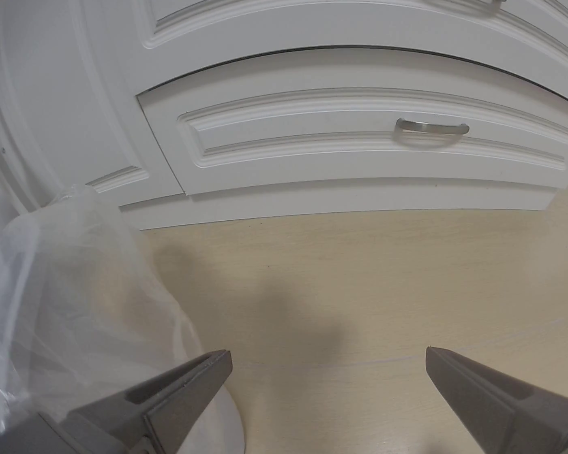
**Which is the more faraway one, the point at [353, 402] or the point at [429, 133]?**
the point at [429, 133]

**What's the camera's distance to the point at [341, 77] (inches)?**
8.4 in

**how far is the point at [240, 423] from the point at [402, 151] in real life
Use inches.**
16.1 in

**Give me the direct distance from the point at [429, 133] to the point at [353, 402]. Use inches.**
13.9 in

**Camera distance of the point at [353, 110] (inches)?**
9.4 in

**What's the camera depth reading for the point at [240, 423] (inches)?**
7.1 in

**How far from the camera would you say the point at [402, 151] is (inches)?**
10.4 in

